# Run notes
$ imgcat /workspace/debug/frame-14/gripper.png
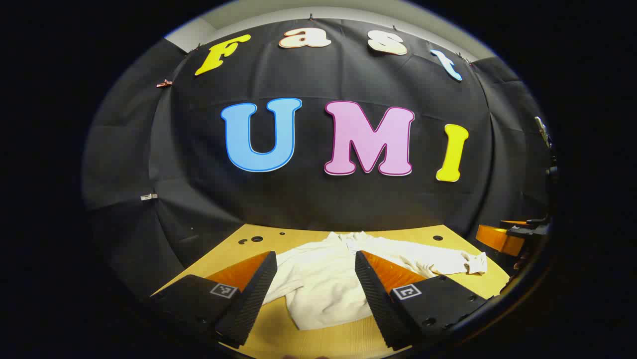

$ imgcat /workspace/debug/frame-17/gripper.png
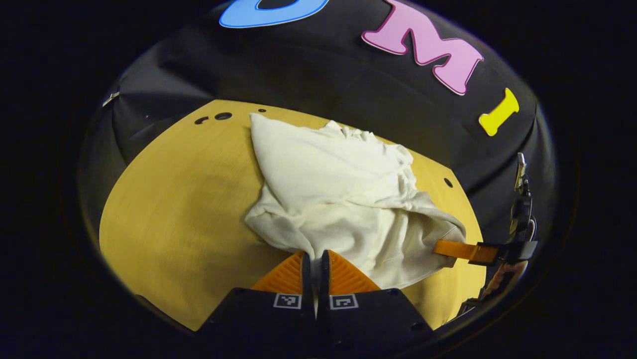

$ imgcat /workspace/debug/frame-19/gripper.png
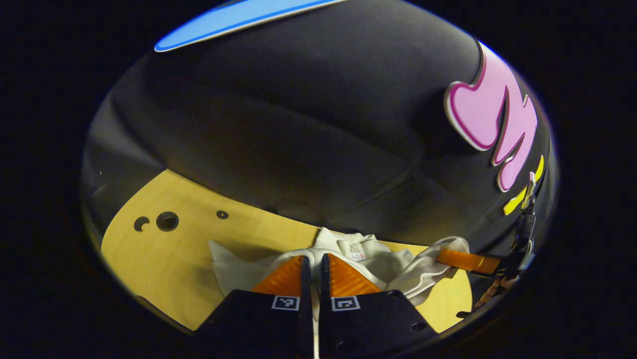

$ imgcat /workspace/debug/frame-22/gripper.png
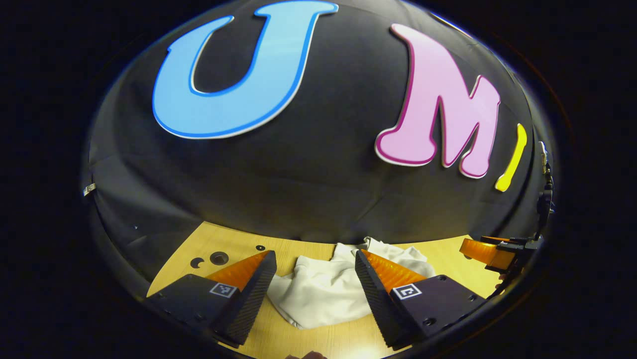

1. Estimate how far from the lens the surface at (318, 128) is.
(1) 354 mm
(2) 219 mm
(2) 219 mm
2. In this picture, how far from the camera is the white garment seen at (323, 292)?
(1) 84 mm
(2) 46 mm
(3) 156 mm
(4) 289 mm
(4) 289 mm
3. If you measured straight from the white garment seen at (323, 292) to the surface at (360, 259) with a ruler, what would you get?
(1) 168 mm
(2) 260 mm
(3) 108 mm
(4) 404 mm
(2) 260 mm
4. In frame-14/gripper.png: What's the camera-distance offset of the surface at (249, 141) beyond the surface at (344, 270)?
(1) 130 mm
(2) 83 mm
(1) 130 mm
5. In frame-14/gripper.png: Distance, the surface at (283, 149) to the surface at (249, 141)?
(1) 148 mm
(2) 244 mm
(1) 148 mm
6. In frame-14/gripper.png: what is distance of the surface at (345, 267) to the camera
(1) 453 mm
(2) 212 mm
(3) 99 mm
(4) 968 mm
(1) 453 mm
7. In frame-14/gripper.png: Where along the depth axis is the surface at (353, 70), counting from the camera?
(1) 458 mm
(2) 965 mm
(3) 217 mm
(1) 458 mm
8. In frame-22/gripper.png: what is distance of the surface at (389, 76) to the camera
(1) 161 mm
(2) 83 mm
(1) 161 mm
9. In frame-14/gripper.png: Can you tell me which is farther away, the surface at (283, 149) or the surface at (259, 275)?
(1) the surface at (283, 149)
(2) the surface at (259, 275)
(1) the surface at (283, 149)
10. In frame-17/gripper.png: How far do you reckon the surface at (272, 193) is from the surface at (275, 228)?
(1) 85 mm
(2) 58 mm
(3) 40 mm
(2) 58 mm
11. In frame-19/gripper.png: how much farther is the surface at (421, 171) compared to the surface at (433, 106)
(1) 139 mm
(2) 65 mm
(2) 65 mm
